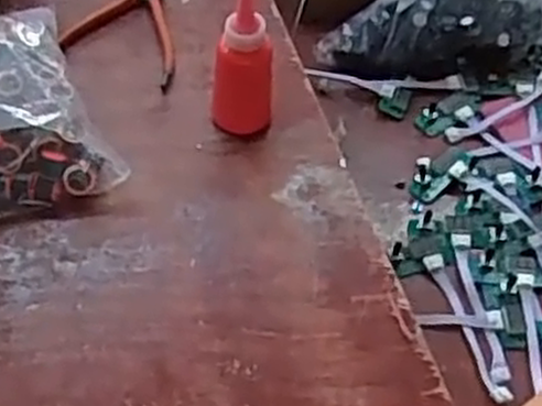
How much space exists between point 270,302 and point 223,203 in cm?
9.1

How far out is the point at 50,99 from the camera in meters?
0.651

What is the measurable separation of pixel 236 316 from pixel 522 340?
24.1cm

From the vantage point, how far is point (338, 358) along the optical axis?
589 millimetres

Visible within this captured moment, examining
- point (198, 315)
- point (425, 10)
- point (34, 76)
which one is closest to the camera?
point (198, 315)

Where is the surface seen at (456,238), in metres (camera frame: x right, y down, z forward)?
(0.154, 0.030, 0.752)

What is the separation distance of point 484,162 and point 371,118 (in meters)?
0.111

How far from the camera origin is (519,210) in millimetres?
769

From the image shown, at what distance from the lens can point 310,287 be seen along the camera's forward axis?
61.9cm

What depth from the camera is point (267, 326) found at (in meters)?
0.597

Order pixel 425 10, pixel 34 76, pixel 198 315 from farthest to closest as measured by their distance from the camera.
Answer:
1. pixel 425 10
2. pixel 34 76
3. pixel 198 315

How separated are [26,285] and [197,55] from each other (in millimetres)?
263

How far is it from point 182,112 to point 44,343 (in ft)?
0.760

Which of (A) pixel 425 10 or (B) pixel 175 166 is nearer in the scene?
(B) pixel 175 166

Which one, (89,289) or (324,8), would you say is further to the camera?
(324,8)

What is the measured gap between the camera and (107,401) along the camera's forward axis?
556 millimetres

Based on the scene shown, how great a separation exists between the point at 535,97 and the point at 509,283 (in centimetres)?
21.5

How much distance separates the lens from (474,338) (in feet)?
2.294

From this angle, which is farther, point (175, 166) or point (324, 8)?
point (324, 8)

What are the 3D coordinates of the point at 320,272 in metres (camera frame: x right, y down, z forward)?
(0.034, 0.050, 0.627)

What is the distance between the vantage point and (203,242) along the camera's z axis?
62.9cm

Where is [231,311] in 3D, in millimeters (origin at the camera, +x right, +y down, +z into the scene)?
(-28, 75, 600)

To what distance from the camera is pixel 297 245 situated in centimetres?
63.8
